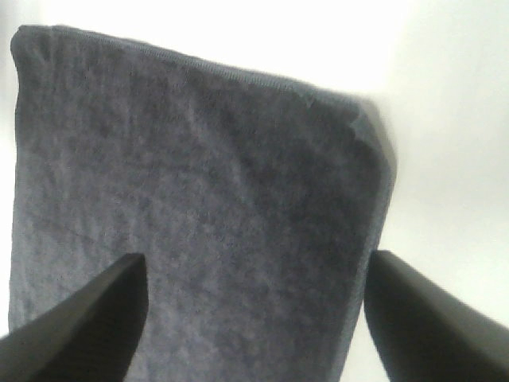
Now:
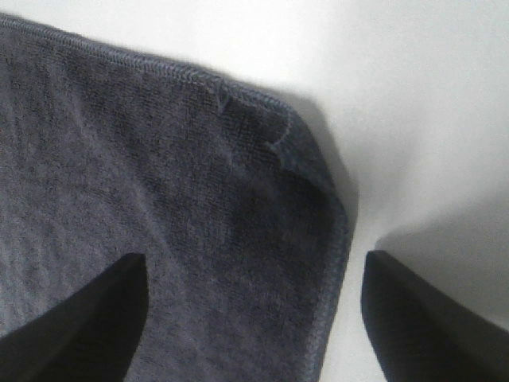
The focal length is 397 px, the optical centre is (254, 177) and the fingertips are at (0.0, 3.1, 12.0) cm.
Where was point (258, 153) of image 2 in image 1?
[332, 135]
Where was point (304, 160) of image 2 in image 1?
[368, 135]
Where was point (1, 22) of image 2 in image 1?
[131, 46]
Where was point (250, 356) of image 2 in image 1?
[313, 284]
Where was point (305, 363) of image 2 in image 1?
[356, 282]
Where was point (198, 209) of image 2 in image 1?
[281, 178]
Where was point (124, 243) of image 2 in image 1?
[215, 208]
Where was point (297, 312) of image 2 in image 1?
[351, 245]
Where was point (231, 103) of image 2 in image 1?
[315, 102]
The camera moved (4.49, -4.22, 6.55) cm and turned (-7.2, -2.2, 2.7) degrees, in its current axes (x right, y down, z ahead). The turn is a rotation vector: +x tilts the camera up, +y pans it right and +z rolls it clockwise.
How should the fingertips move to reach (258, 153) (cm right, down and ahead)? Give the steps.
In image 1: (332, 135)
Lens distortion: small
With the camera's turn undone = (332, 135) rotated by (7.2, 2.2, -2.7) degrees = (347, 79)
Parallax in x = 347 - 258 = 89 px
Pixels from centre = 347 - 254 = 93 px
Depth = (focal length · move right - pixels from centre · move ahead) / parallax = (397 · 4.49 - 93 · 6.55) / 89 = (1782.53 - 609.15) / 89 = 1173.38 / 89 = 13.2 cm
Right of the camera = (x - centre x) · depth / focal length = (258 - 254) · 13.2 / 397 = 0.1 cm
Down from the camera = (y - centre y) · depth / focal length = (153 - 177) · 13.2 / 397 = -0.8 cm
Offset = (right, down, depth) - fingertips = (0.1, -0.8, 13.2) - (0.0, 3.1, 12.0) = (0.1, -3.9, 1.2) cm
If I closed now, would that point be between the fingertips? no
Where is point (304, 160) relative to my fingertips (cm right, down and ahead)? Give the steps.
In image 1: (368, 135)
Lens distortion: small
With the camera's turn undone = (368, 135) rotated by (7.2, 2.2, -2.7) degrees = (384, 77)
Parallax in y = 77 - 160 = -83 px
Pixels from centre = 77 - 177 = -100 px
Depth = (focal length · move down - pixels from centre · move ahead) / parallax = (397 · (-4.22) - (-100) · 6.55) / (-83) = (-1675.34 - (-655)) / (-83) = -1020.34 / (-83) = 12.3 cm
Right of the camera = (x - centre x) · depth / focal length = (304 - 254) · 12.3 / 397 = 1.5 cm
Down from the camera = (y - centre y) · depth / focal length = (160 - 177) · 12.3 / 397 = -0.5 cm
Offset = (right, down, depth) - fingertips = (1.5, -0.5, 12.3) - (0.0, 3.1, 12.0) = (1.5, -3.6, 0.3) cm
If I closed now, would that point be between the fingertips? no
